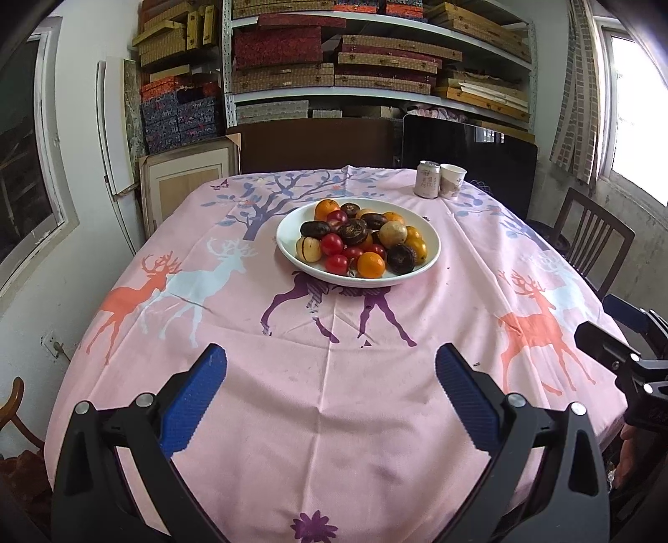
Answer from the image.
Operator: What's the depth of pixel (380, 285) in this frame?
Robot: The distance from the camera to pixel (380, 285) is 312 mm.
Operator: Could you figure out which of pixel (516, 338) and the white plate at (432, 259) is farther away?
Robot: Given pixel (516, 338) and the white plate at (432, 259), the farther one from the lens is the white plate at (432, 259).
Operator: What is the Euclidean distance between the white plate at (432, 259) and pixel (307, 323)?
Robot: As the crow flies, the white plate at (432, 259) to pixel (307, 323) is 193 mm.
Operator: Looking at this photo, what's the depth of pixel (498, 156)?
Robot: Seen from the camera, pixel (498, 156) lies at a depth of 1162 mm.
Operator: camera to pixel (364, 393) distance pls
Robot: The distance between the lens and pixel (364, 393) is 218 mm.
Operator: Is the camera more than 900 mm away from pixel (154, 187)? Yes or no?
Robot: yes
Operator: Please tell me the depth of pixel (307, 323) as seen from the camera.
Robot: Pixel (307, 323) lies at roughly 290 mm from the camera.
Operator: Report the depth value at pixel (460, 443).
Robot: Relative to the camera, pixel (460, 443) sits at a depth of 162 mm.
